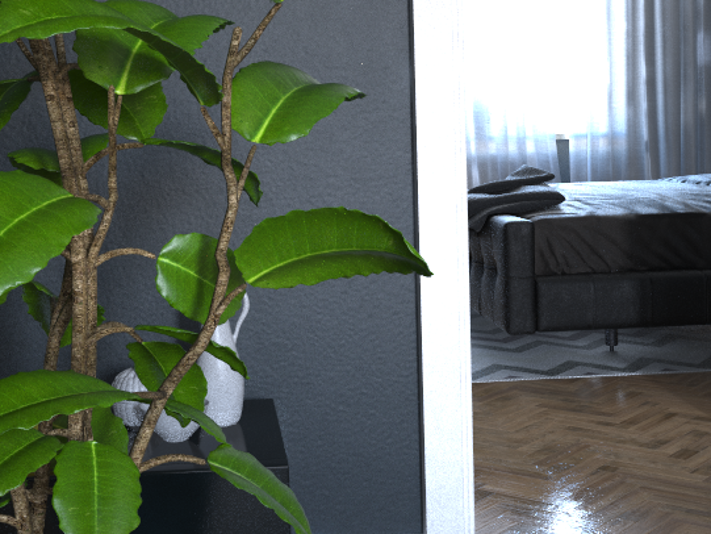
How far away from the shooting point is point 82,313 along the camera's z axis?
46.1 inches

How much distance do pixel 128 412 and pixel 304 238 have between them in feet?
3.28

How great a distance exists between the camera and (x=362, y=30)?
89.5 inches

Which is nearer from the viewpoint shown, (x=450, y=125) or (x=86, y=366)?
(x=86, y=366)

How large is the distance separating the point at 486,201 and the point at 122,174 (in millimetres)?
2399

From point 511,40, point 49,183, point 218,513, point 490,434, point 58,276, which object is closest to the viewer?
point 49,183

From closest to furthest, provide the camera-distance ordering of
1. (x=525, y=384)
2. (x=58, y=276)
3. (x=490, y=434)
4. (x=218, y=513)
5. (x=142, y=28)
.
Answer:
(x=142, y=28)
(x=218, y=513)
(x=58, y=276)
(x=490, y=434)
(x=525, y=384)

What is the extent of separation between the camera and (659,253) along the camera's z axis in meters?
4.31

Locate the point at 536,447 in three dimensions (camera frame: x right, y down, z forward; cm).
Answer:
(50, 50, 331)

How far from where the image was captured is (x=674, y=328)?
16.8 ft

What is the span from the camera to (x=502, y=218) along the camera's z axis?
4.25 metres

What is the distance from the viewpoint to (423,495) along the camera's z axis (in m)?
2.38

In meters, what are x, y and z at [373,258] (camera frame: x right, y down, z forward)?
(0.02, -0.01, 1.15)

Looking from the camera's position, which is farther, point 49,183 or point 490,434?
point 490,434

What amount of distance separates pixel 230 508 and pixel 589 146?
554cm

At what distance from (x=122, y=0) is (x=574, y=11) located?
600 cm

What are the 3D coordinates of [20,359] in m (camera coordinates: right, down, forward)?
(-0.66, 0.18, 2.26)

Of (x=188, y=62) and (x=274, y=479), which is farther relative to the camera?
(x=274, y=479)

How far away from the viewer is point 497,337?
4.99m

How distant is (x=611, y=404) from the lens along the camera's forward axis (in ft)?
12.4

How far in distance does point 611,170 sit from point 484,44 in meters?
1.07

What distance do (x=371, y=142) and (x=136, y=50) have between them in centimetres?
114

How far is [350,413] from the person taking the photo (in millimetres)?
2359
